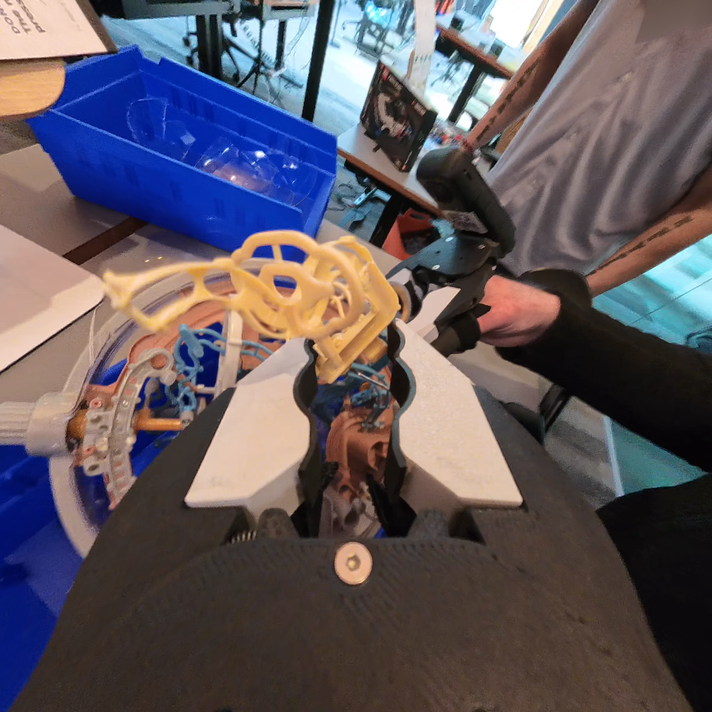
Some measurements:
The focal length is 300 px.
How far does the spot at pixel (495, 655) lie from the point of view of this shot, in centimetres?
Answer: 4 centimetres
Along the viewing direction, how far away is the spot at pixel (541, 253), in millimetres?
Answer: 778 millimetres
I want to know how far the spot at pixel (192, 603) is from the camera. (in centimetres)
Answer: 4 centimetres
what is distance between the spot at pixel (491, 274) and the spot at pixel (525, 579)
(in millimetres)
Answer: 255 millimetres
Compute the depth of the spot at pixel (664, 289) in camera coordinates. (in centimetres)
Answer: 339 centimetres
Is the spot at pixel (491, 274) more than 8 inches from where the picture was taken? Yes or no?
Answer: yes
